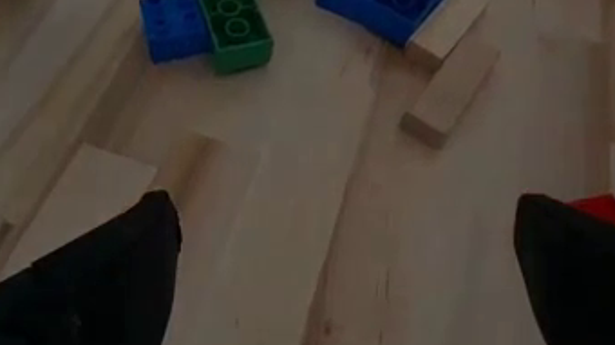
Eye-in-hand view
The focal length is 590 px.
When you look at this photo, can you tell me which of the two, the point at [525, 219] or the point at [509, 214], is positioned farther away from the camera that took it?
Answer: the point at [509, 214]
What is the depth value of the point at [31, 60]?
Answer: around 31.6 cm
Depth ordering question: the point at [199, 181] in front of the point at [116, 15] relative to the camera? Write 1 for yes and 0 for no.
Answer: 1
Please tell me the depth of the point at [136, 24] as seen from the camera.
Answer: around 33.8 cm
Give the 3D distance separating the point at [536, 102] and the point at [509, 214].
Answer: around 8.1 cm
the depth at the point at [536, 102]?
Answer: around 34.7 cm
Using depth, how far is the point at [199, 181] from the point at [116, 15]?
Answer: around 12.3 cm
